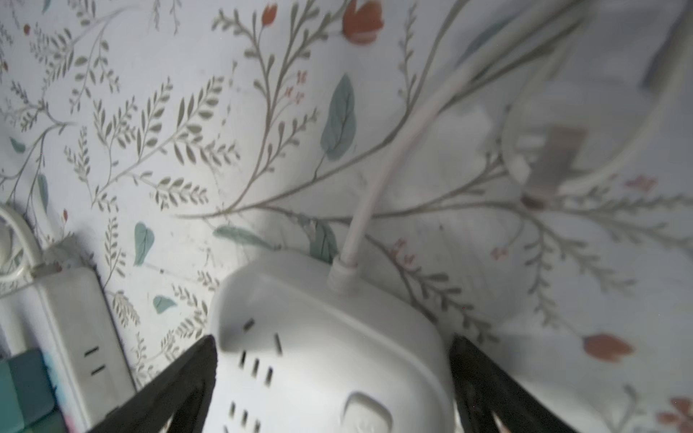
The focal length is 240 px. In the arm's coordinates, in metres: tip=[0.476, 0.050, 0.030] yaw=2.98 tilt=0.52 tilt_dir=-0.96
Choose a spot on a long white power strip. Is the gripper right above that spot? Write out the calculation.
Long white power strip: pixel (54, 316)
Where the gripper would land: (330, 349)
Gap right in the picture ≈ -0.190 m
Gap up in the picture ≈ -0.021 m, after correcting for the viewing angle (in raw pixels, the point is above the landing spot)
Picture right, in the arm's axes = (cos(yaw), sin(yaw)) = (cos(2.98), sin(2.98)) = (-0.987, 0.161)
Picture up, in the arm's axes = (-sin(yaw), cos(yaw)) = (-0.161, -0.987)
Move = gap right × picture right + gap up × picture up = -0.190 × (-0.987, 0.161) + (-0.021) × (-0.161, -0.987) = (0.191, -0.010) m
Goal = tip + move = (0.476, 0.050) + (0.191, -0.010) = (0.667, 0.040) m
Distance to move = √(0.191² + (-0.010)²) = 0.191 m
Lined up (within 0.02 m)? 0.191 ≥ 0.02, so no
